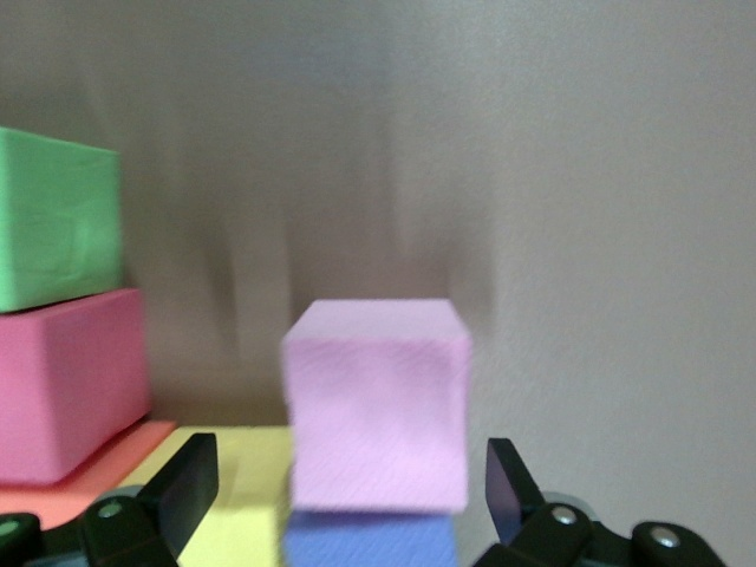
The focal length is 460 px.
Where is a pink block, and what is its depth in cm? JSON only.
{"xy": [376, 369], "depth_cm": 14.3}
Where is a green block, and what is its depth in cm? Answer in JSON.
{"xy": [59, 186], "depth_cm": 16.6}
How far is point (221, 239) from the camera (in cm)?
20.0
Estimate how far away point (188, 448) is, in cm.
13.6
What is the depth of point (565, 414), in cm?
20.8
